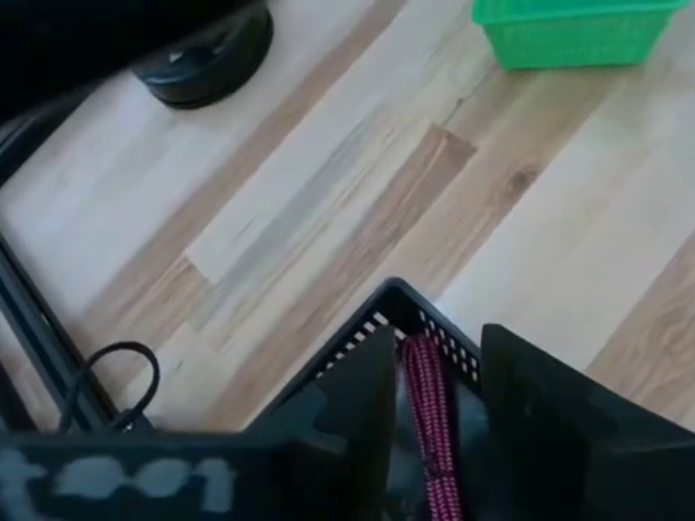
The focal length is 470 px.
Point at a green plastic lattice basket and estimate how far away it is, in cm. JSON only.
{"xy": [546, 34], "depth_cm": 27.5}
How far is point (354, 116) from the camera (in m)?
0.35
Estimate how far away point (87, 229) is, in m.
0.39
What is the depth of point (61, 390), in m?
0.32
